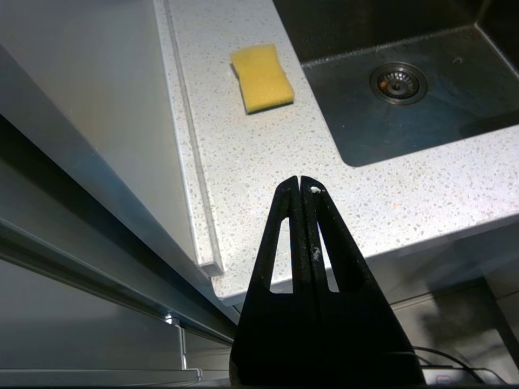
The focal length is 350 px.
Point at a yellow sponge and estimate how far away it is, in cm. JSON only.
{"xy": [265, 85], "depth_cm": 41.8}
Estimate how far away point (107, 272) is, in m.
0.22
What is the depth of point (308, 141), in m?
0.40
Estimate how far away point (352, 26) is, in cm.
72.2
